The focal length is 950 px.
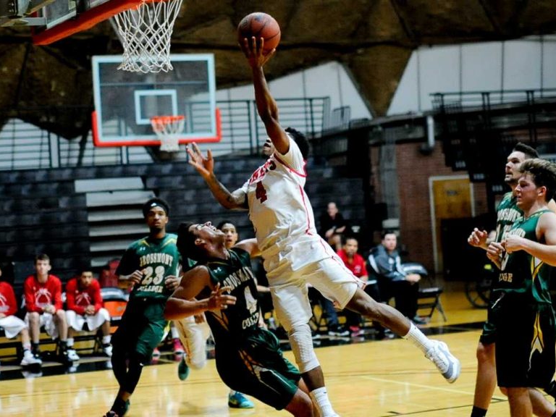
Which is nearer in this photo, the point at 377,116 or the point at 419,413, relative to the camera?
the point at 419,413

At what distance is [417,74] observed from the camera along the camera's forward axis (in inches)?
982

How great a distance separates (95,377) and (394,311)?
5615 millimetres

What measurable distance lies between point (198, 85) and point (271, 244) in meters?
12.2

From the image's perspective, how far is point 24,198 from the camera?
55.4 ft

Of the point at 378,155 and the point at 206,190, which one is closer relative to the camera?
the point at 206,190

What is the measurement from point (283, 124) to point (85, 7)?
13.8 meters

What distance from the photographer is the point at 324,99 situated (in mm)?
21983

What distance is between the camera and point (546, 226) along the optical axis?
5.19 meters

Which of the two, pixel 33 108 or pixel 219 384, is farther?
pixel 33 108

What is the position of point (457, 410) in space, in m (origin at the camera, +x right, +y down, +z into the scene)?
(1.33, 1.50, 7.12)

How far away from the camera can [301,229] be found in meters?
5.90

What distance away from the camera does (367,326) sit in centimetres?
1424

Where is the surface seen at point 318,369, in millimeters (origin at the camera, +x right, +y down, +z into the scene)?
(238, 957, 5659)

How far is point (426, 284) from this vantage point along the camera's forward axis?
20.8m

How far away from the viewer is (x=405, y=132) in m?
22.2

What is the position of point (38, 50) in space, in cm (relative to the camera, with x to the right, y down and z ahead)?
(-563, -371, 2214)

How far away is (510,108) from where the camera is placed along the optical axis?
21994mm

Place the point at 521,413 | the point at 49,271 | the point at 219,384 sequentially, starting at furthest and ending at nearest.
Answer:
1. the point at 49,271
2. the point at 219,384
3. the point at 521,413

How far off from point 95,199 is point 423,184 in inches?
339

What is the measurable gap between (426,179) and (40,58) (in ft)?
31.5

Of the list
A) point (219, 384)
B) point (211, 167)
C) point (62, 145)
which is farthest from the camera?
point (62, 145)

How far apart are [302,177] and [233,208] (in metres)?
0.53
